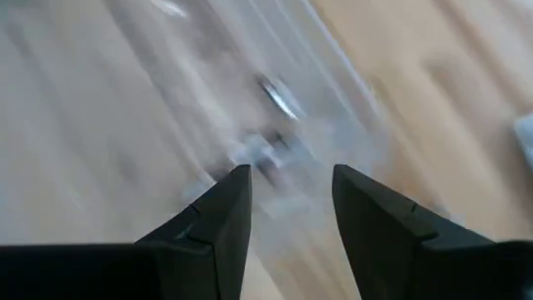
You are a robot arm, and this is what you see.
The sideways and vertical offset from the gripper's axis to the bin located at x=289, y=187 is 1.1 cm right and 10.2 cm down.
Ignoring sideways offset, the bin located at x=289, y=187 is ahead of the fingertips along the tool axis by 15.9 cm.
